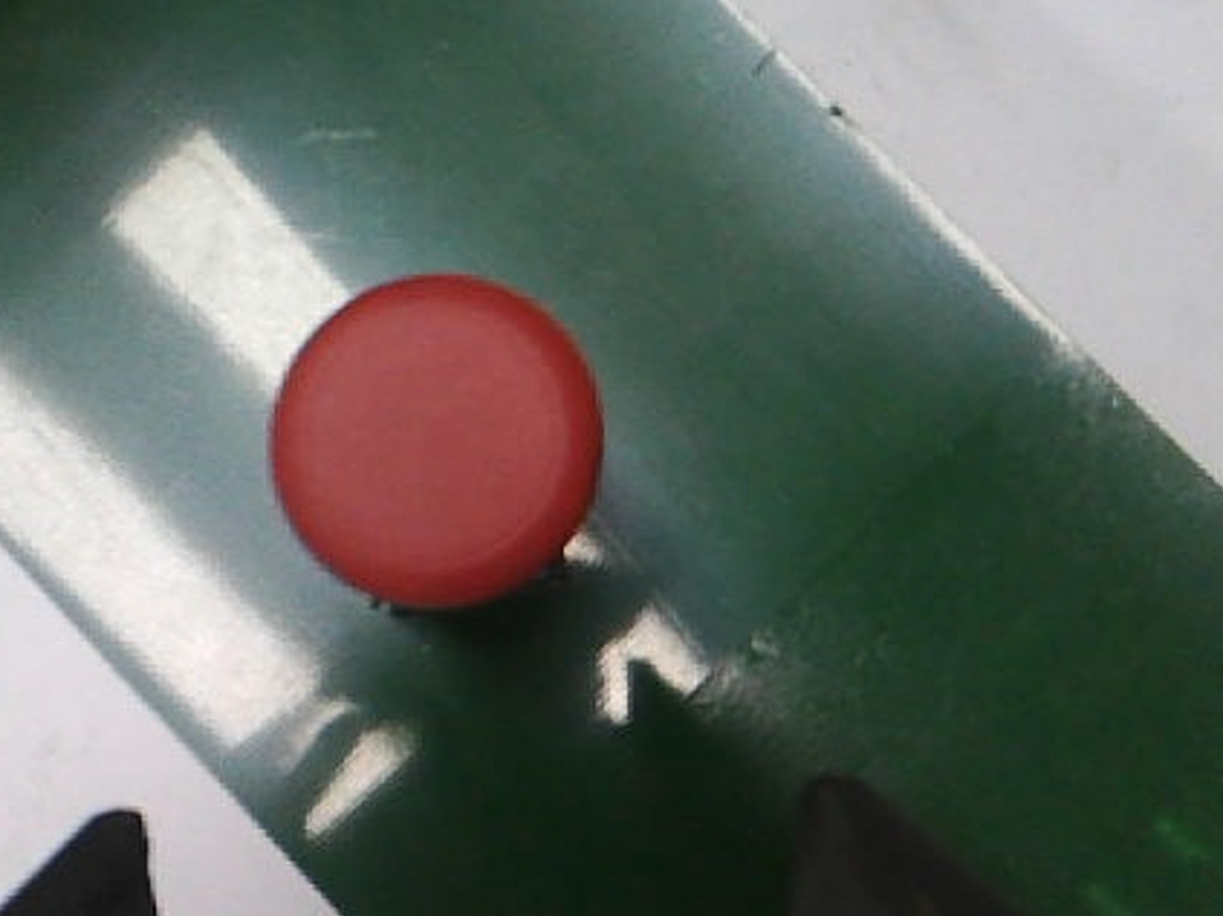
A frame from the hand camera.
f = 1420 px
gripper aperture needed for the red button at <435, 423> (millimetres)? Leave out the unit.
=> 35
